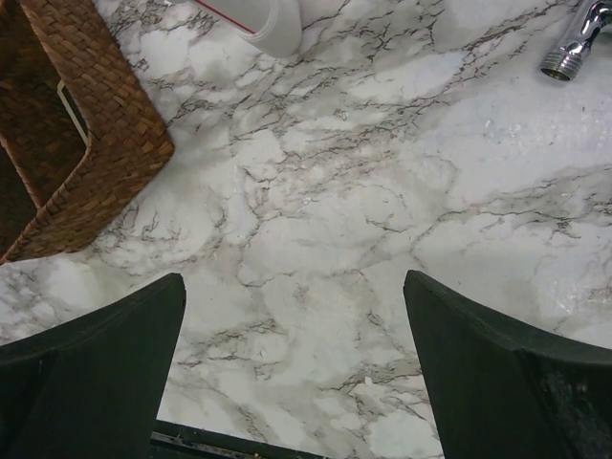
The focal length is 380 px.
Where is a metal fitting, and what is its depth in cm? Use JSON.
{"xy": [573, 43], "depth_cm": 19.8}
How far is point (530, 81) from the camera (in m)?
0.223
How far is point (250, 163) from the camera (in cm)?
30.8
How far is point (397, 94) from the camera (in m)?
0.255
